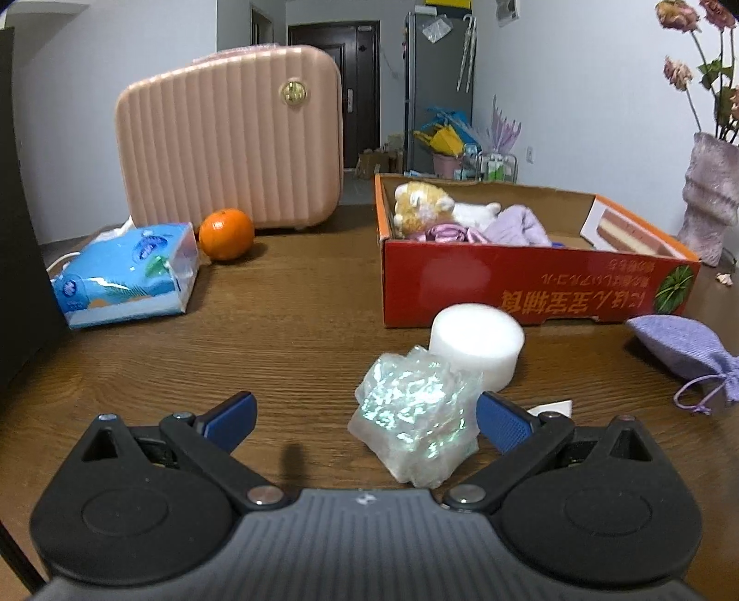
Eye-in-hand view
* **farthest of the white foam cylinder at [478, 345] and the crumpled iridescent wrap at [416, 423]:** The white foam cylinder
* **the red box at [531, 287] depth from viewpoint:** 23.2 centimeters
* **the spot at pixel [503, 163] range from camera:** 169.7 centimeters
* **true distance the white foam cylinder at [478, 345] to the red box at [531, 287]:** 7.8 centimeters
